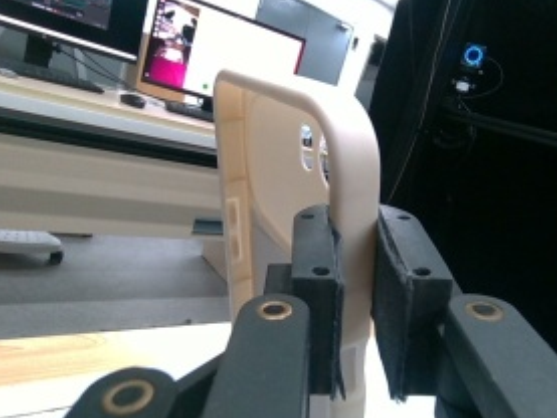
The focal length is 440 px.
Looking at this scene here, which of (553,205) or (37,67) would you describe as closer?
(553,205)

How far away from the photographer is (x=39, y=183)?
1.319 m

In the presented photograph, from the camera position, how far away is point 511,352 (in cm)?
5.9

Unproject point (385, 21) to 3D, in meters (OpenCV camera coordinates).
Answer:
(1.122, -1.971, 4.529)

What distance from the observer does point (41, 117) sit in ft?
3.380

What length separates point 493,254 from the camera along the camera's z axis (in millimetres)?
1404

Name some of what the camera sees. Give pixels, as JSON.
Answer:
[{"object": "case", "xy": [282, 177]}]

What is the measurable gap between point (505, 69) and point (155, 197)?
125.5 centimetres

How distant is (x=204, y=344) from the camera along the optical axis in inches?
20.99

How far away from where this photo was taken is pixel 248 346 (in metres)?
0.063

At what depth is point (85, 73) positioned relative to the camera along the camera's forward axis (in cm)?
185.2

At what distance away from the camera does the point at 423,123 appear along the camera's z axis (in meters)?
1.517

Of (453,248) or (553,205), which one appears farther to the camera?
(453,248)

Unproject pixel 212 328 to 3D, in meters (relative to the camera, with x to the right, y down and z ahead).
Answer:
(-0.085, 0.156, 0.571)

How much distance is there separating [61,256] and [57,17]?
0.923 metres

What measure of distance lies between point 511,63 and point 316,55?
3.163 m

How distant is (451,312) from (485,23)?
5.616ft

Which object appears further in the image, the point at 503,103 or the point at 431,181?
the point at 431,181
